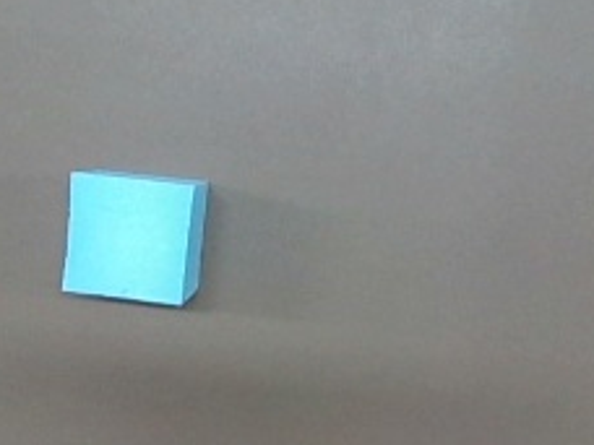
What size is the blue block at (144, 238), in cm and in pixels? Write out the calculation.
True size ~ 6.8 cm
Edges: (68, 231), (200, 244)
Apparent size = sqrt((200 - 68)**2 + (244 - 231)**2) = 133 px
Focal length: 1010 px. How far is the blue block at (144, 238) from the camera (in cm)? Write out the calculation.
Depth = focal length * true size / apparent size = 1010 * 6.8 / 133 = 51.6 cm
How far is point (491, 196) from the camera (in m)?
0.546
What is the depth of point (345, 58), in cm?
53.7
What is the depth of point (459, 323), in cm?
55.9
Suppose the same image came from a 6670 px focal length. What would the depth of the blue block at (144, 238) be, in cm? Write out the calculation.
Depth = focal length * true size / apparent size = 6670 * 6.8 / 133 = 341.0 cm
